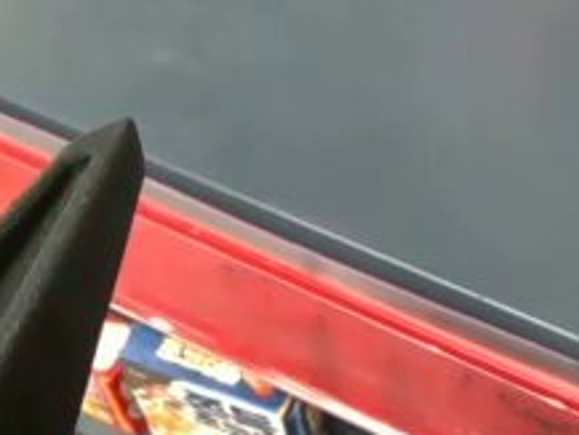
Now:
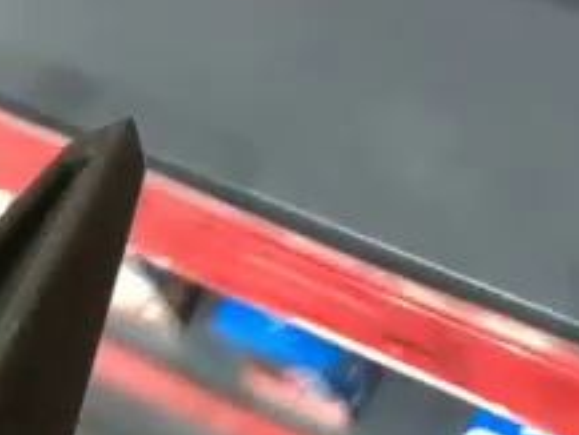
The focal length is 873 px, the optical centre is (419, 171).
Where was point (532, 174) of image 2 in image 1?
out of view
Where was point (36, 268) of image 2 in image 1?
on the gripper
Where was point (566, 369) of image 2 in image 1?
out of view
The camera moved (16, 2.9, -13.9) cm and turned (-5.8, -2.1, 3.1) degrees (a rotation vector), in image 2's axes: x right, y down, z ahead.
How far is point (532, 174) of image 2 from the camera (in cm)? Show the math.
Same point in image 1: out of view, so can't triangulate
Estimated depth ≈ 33.3 cm
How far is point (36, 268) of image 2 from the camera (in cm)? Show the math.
Same point in image 1: it moves with the camera, so can't triangulate
Estimated depth ≈ 9.0 cm
